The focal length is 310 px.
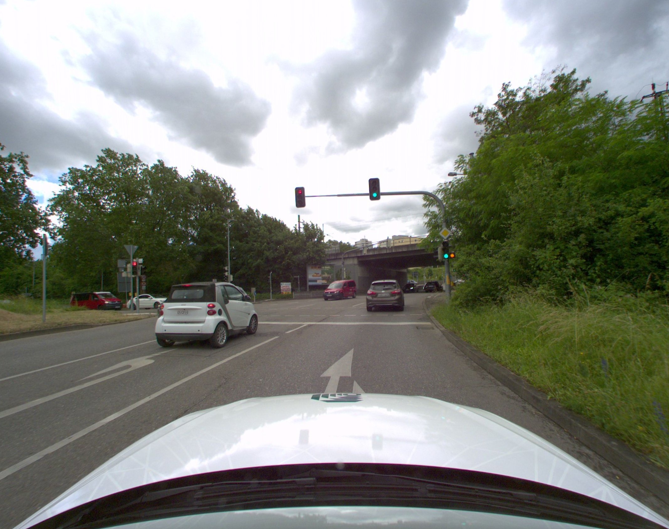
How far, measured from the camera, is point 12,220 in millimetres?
26484

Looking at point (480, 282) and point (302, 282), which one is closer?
point (480, 282)

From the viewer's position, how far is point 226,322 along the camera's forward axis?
7.29 metres

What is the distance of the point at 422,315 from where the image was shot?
486 inches

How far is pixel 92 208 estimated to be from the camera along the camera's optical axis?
114 ft

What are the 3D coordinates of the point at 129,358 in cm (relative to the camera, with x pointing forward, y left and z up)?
(609, 416, -188)

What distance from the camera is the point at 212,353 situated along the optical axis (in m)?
6.38

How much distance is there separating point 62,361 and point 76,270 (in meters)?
45.4

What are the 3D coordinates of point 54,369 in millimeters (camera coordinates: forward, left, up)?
(5303, 4971, -1839)

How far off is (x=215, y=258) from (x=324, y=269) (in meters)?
16.8

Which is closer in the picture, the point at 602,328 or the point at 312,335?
the point at 602,328

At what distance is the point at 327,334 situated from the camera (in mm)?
8361

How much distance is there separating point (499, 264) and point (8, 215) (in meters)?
37.2

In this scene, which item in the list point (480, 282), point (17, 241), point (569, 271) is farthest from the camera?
point (17, 241)

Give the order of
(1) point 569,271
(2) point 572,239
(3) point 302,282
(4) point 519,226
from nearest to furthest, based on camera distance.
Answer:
(1) point 569,271 < (2) point 572,239 < (4) point 519,226 < (3) point 302,282

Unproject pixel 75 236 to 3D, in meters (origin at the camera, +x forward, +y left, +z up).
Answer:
(37.78, 32.22, 3.36)

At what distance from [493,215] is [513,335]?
8875 mm

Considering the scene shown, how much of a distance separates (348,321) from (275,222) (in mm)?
35845

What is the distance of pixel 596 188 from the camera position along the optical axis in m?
8.46

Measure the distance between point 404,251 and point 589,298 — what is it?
34.8 m

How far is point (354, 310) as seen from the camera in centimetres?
1554

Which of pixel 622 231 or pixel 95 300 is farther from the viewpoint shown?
pixel 95 300

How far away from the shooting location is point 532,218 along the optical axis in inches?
319
